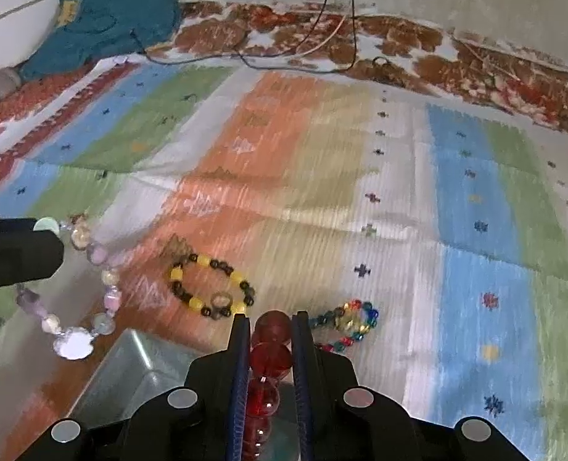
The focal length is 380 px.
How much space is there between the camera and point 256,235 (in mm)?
405

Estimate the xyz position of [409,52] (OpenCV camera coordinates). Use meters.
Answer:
(0.304, -0.430, 0.807)

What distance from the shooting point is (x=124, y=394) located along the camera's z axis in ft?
0.798

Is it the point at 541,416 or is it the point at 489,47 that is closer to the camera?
the point at 541,416

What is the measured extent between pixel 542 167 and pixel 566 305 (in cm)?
30.9

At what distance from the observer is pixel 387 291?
35.6 cm

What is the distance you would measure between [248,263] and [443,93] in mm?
589

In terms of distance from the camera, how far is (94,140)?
53.2cm

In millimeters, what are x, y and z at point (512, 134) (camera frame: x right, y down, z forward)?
(441, -186, 620)

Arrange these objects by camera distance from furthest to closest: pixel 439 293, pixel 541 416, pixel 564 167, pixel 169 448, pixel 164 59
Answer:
1. pixel 164 59
2. pixel 564 167
3. pixel 439 293
4. pixel 541 416
5. pixel 169 448

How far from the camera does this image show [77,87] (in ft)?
2.245

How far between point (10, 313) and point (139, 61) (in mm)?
673

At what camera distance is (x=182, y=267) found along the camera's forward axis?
0.366 m

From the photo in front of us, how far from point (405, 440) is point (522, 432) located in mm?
290

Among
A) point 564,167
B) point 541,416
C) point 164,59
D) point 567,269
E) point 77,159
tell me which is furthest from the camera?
point 164,59

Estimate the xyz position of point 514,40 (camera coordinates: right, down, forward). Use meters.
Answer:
(0.639, -0.527, 0.810)

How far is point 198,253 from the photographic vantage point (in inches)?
15.06

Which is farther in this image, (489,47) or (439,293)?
(489,47)

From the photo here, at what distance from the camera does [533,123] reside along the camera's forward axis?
26.40 inches

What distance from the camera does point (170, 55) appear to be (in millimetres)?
798

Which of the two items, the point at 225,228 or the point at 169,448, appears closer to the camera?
the point at 169,448

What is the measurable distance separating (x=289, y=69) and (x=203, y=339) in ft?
1.970
